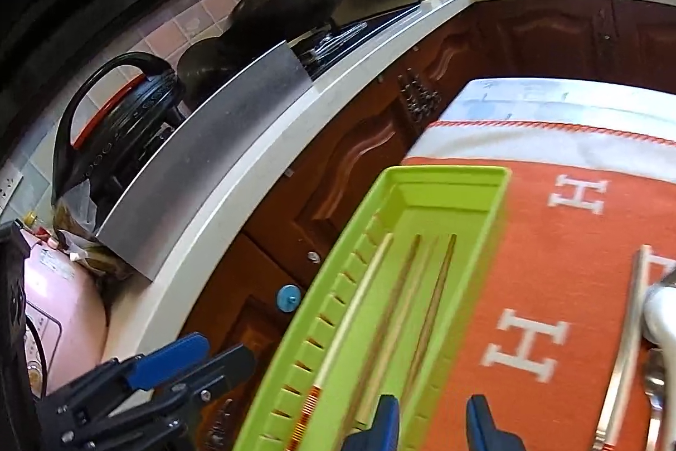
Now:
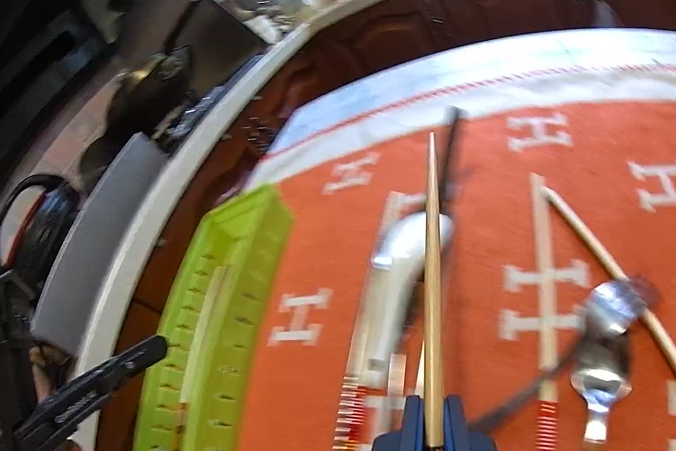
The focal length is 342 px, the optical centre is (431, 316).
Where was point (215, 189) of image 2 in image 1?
[358, 132]
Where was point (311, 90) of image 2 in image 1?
[462, 59]
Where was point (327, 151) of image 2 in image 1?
[539, 150]
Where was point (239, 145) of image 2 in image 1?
[391, 92]
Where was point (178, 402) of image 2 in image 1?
[310, 386]
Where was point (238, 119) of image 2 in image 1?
[393, 64]
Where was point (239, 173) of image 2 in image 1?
[384, 122]
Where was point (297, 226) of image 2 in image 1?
[511, 227]
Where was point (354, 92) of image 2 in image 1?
[549, 89]
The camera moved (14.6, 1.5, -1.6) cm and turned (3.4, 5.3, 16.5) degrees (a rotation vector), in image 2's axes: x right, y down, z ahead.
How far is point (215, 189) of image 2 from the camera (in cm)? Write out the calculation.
Same point in image 1: (358, 132)
Lens distortion: too large to triangulate
Estimated depth ≈ 46.8 cm
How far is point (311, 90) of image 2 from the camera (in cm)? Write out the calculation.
Same point in image 1: (462, 59)
Lens distortion: too large to triangulate
Estimated depth ≈ 68.4 cm
